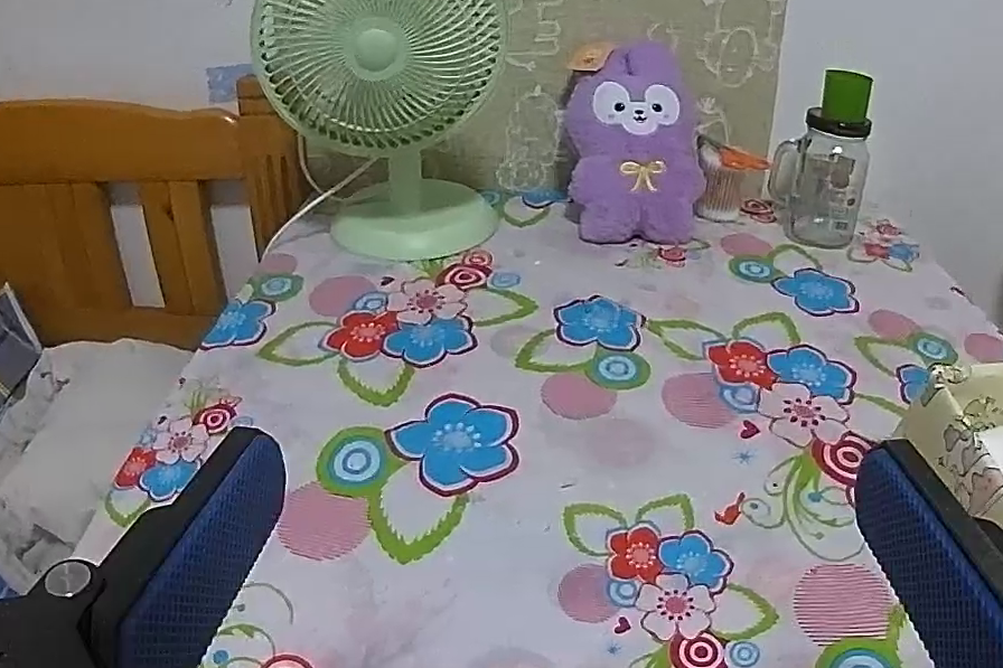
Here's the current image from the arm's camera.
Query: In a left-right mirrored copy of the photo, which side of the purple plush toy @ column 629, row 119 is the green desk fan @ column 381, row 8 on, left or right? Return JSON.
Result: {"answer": "right"}
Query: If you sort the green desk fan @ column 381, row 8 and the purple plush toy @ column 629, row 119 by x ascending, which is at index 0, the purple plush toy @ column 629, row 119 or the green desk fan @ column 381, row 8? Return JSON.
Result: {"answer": "the green desk fan"}
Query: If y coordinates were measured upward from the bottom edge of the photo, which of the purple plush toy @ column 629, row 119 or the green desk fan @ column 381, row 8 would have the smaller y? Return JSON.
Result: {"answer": "the purple plush toy"}
